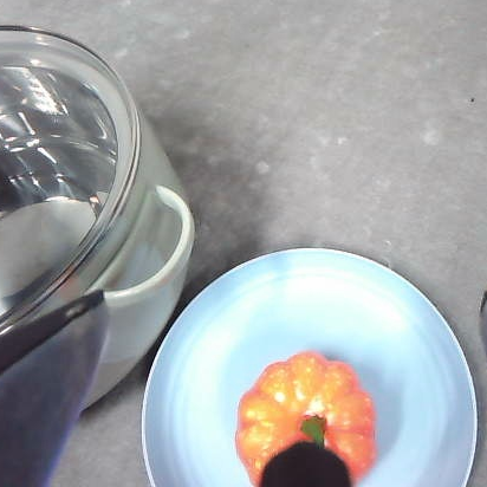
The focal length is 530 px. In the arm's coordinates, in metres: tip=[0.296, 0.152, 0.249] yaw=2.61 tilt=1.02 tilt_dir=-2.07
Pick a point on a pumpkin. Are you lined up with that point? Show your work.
Pumpkin: at (304, 416)
Spot straight below the gripper: (307, 454)
Error right in the picture ≈ -0.001 m
Error up in the picture ≈ 0.020 m
Picture right, in the arm's axes = (cos(yaw), sin(yaw)) = (cos(2.61), sin(2.61)) = (-0.862, 0.507)
Picture up, in the arm's axes = (-sin(yaw), cos(yaw)) = (-0.507, -0.862)
Move = error right × picture right + error up × picture up = -0.001 × (-0.862, 0.507) + 0.020 × (-0.507, -0.862) = (-0.009, -0.018) m
New position = tip + move = (0.296, 0.152) + (-0.009, -0.018) = (0.287, 0.134) m
Distance to move = √((-0.009)² + (-0.018)²) = 0.02012 m
Lined up (within 0.02 m)? 0.02012 ≥ 0.02, so no
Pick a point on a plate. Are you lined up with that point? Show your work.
Plate: at (383, 323)
Spot straight below the gripper: (307, 454)
Error right in the picture ≈ 0.051 m
Error up in the picture ≈ 0.091 m
Picture right, in the arm's axes = (cos(yaw), sin(yaw)) = (cos(2.61), sin(2.61)) = (-0.862, 0.507)
Picture up, in the arm's axes = (-sin(yaw), cos(yaw)) = (-0.507, -0.862)
Move = error right × picture right + error up × picture up = 0.051 × (-0.862, 0.507) + 0.091 × (-0.507, -0.862) = (-0.090, -0.053) m
New position = tip + move = (0.296, 0.152) + (-0.090, -0.053) = (0.206, 0.099) m
Distance to move = √((-0.090)² + (-0.053)²) = 0.104 m
Lined up (within 0.02 m)? 0.104 ≥ 0.02, so no
